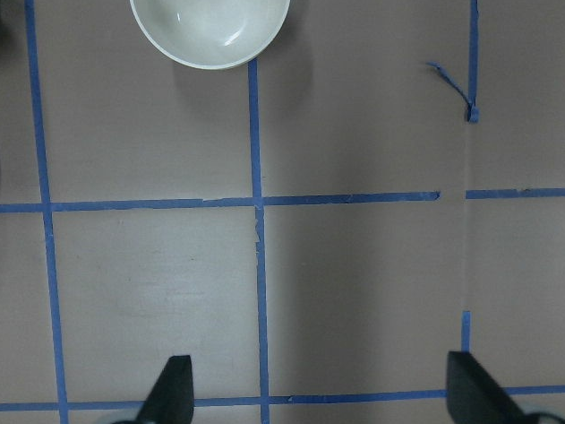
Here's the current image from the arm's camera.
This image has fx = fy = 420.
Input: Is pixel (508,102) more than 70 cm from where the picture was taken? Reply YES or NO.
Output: NO
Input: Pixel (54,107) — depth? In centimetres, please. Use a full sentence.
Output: Pixel (54,107) is at a depth of 45.9 cm.
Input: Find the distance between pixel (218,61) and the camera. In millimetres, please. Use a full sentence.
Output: Pixel (218,61) appears at a camera distance of 416 mm.
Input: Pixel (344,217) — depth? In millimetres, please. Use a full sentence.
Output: From where the picture was taken, pixel (344,217) is about 475 mm away.
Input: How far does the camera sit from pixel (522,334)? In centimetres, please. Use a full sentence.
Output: Pixel (522,334) lies at roughly 49.3 cm from the camera.
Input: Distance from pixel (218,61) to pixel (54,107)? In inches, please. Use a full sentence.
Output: Going straight from pixel (54,107) to pixel (218,61) covers 7.7 in.
